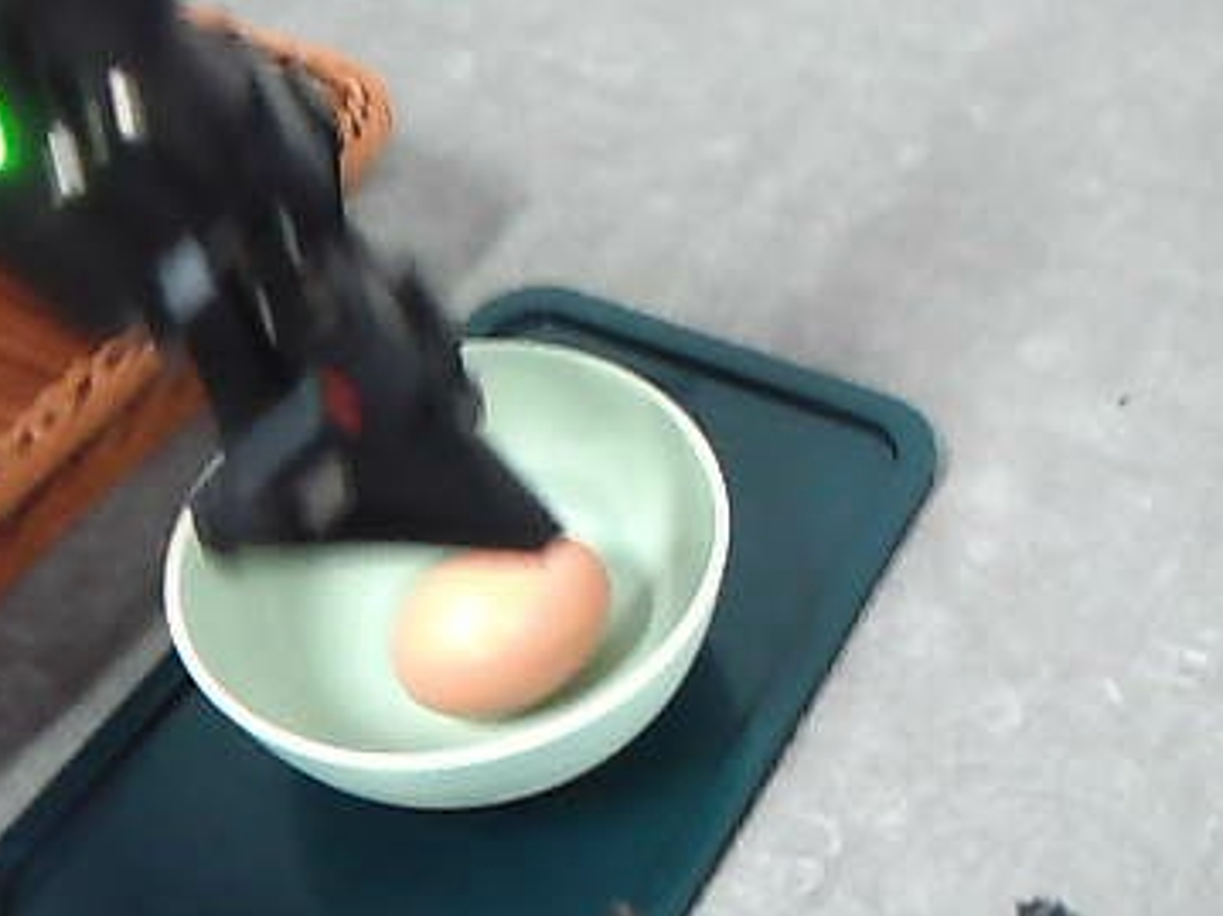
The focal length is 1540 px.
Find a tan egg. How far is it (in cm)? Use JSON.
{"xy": [499, 628], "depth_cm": 37.9}
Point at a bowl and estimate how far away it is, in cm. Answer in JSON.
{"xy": [277, 631], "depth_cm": 39.5}
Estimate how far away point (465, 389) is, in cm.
35.9
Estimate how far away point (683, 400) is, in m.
0.486
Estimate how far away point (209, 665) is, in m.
0.359
